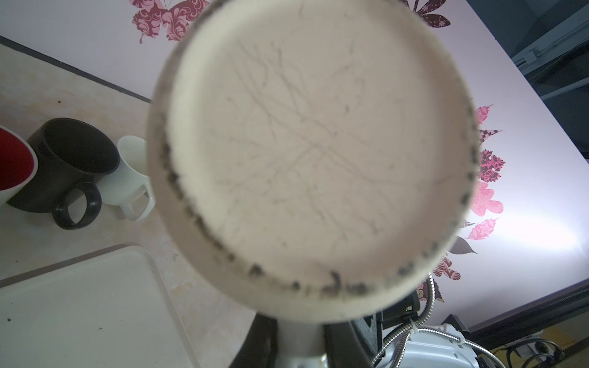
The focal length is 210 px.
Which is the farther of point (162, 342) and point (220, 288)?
point (162, 342)

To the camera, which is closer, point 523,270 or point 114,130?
point 114,130

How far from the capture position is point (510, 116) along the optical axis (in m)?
0.59

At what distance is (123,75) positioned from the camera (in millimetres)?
529

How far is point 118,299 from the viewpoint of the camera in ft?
0.98

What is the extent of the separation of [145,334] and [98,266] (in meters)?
0.12

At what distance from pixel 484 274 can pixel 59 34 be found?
1.15 m

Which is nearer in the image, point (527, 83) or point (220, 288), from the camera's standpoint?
point (220, 288)

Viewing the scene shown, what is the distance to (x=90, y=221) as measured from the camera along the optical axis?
27.0 cm

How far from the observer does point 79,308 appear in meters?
0.26

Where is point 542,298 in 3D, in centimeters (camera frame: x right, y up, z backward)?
(66.9, -31.7, -56.3)

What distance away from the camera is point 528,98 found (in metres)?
0.58

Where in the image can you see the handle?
(299,337)

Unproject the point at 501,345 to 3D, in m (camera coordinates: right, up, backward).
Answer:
(0.534, -0.421, -0.542)

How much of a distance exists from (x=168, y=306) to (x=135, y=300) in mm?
55

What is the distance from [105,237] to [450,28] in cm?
96.6

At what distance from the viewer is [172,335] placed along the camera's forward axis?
337 millimetres

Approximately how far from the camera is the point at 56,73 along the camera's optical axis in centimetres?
38.8
